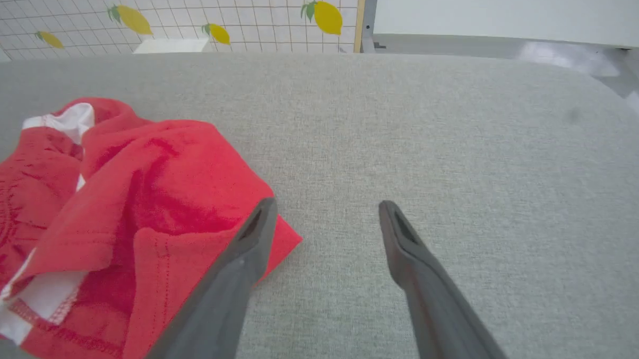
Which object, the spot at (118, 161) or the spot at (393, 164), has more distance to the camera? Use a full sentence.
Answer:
Of the spot at (118, 161) and the spot at (393, 164), the camera is farther from the spot at (393, 164).
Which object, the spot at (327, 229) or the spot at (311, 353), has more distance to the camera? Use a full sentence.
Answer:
Of the spot at (327, 229) and the spot at (311, 353), the camera is farther from the spot at (327, 229).
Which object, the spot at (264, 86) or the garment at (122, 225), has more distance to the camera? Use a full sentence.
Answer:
Of the spot at (264, 86) and the garment at (122, 225), the camera is farther from the spot at (264, 86).
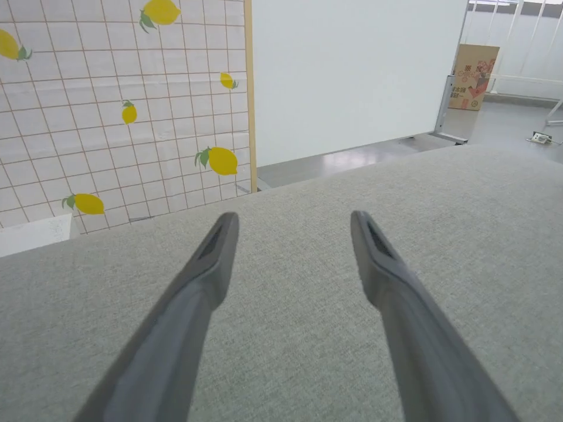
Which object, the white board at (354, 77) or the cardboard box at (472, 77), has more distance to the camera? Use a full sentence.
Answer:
Of the white board at (354, 77) and the cardboard box at (472, 77), the camera is farther from the cardboard box.
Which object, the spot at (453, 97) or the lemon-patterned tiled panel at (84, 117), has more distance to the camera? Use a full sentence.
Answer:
Of the spot at (453, 97) and the lemon-patterned tiled panel at (84, 117), the camera is farther from the spot at (453, 97).
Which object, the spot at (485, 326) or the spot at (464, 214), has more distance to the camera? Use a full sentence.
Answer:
Of the spot at (485, 326) and the spot at (464, 214), the camera is farther from the spot at (464, 214).
